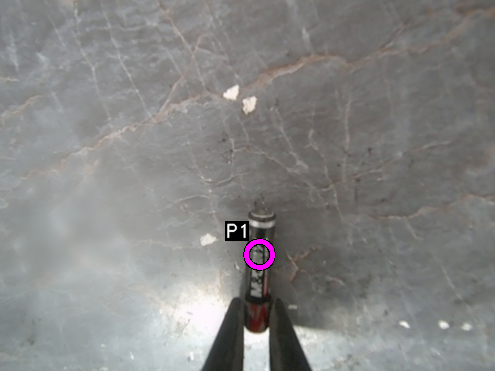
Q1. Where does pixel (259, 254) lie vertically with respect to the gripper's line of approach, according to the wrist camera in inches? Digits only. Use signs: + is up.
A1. 0.8

